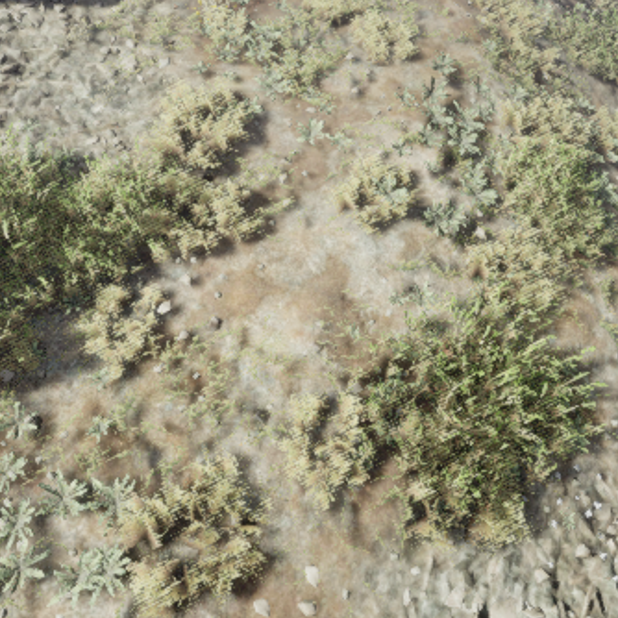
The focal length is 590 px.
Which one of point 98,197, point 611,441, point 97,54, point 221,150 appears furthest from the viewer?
point 97,54

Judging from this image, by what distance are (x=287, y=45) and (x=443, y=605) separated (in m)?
5.86

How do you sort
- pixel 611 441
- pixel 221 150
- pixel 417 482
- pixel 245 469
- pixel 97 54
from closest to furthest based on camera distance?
pixel 417 482, pixel 245 469, pixel 611 441, pixel 221 150, pixel 97 54

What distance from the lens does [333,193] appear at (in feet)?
18.5

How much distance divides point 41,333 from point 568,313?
4.62 metres

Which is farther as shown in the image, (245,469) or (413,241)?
(413,241)

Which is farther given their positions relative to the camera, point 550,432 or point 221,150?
point 221,150

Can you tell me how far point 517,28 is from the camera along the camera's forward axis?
7054 mm

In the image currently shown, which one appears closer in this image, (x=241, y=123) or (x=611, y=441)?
(x=611, y=441)

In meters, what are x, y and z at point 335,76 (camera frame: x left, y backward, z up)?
(-0.32, -6.61, 2.74)

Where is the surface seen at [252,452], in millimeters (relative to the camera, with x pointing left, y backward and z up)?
(416, -4862, -1067)

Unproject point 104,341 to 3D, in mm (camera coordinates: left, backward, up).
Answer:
(1718, -5282, -231)

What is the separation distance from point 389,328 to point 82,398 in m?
2.61

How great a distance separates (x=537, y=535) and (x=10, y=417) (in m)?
4.22

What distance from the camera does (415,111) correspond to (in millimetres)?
6352

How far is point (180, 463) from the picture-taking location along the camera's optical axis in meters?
4.92

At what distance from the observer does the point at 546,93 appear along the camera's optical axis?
672cm

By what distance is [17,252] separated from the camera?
5542mm

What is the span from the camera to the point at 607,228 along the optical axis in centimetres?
605

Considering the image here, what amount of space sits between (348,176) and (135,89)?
8.77 feet

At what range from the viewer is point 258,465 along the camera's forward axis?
15.8 feet

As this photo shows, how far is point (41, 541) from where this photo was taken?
4.69 m

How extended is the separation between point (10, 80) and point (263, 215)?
10.8ft
